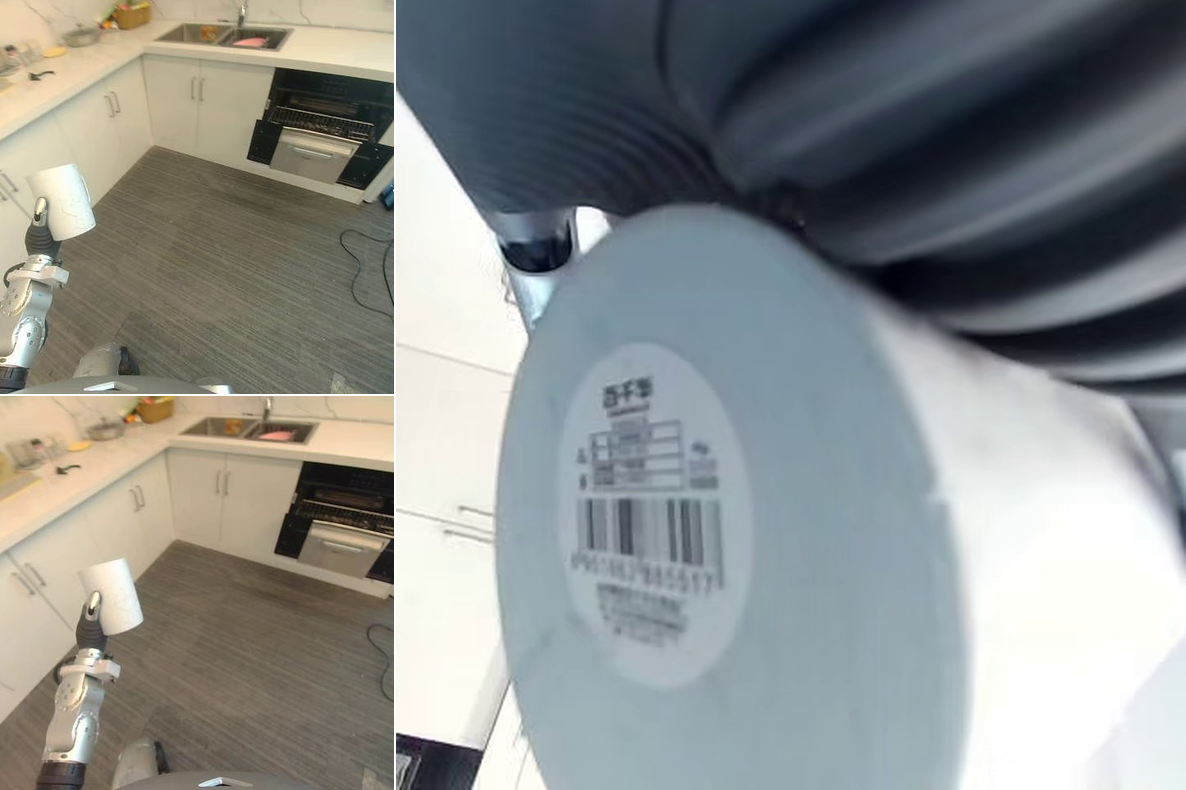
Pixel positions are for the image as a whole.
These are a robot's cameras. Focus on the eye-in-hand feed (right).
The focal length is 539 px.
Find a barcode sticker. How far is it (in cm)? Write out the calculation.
Location: (645, 514)
Edges: (654, 343), (654, 685)
Size in pixels = 685 - 343 = 342 px
True size ≈ 4.7 cm
Distance = focal length × true size / size in pixels = 539 × 4.7 / 342 = 7.4 cm
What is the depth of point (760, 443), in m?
0.065
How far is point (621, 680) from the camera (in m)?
0.077
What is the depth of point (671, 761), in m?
0.071
